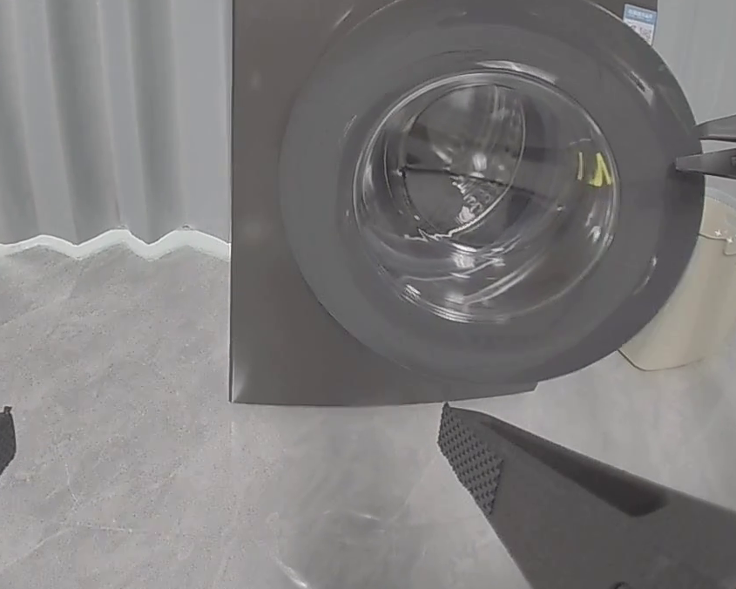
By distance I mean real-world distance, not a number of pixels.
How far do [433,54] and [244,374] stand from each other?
0.557 metres

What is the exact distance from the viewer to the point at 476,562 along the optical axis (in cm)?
65.8

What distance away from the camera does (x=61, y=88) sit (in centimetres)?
81.1

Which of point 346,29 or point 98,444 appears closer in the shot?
point 346,29

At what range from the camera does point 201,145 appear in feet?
3.324

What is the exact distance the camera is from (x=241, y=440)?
2.450 ft

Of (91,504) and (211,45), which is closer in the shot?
(91,504)

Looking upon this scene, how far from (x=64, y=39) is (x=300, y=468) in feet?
3.395

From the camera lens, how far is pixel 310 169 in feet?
1.730

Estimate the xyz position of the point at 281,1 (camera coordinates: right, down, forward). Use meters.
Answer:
(-0.078, -0.316, 0.420)

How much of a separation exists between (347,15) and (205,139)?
26.63 inches

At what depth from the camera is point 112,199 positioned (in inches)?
42.41

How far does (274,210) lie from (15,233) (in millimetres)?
941

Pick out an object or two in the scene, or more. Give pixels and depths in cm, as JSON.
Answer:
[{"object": "machine", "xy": [425, 46], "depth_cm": 49.4}]

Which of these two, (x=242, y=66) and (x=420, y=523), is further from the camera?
(x=420, y=523)

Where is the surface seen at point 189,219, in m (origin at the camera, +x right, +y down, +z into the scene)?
(-0.479, -0.197, 1.150)

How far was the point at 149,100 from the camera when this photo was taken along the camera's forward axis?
91.3 centimetres

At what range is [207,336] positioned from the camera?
926mm
